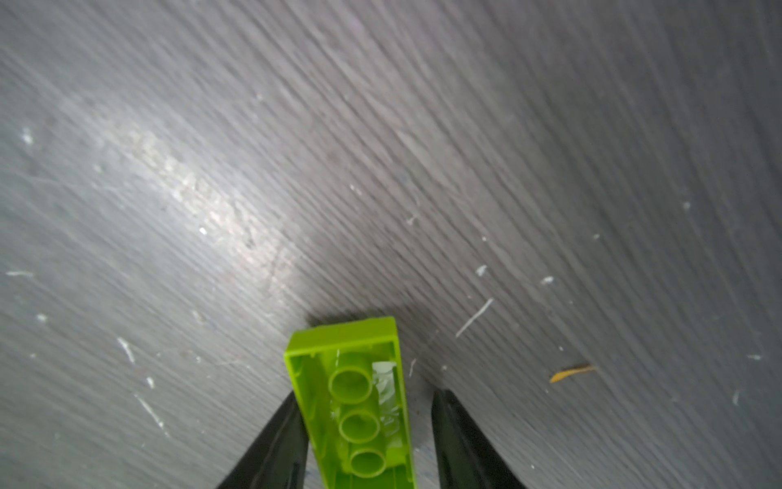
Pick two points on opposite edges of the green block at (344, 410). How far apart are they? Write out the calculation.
Physical size: about 3.0 cm
Edge pixels: (303, 416), (406, 402)
Size in the image = sqrt((406 - 303)^2 + (416 - 402)^2) = 104 px
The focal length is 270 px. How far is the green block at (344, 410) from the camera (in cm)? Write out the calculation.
Depth = focal length * physical size / size in the image = 270 * 3.0 / 104 = 7.8 cm
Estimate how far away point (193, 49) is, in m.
0.06
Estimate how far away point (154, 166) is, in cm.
7.2
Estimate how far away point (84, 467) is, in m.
0.11
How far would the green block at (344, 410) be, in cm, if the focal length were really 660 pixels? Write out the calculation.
Depth = focal length * physical size / size in the image = 660 * 3.0 / 104 = 19.0 cm
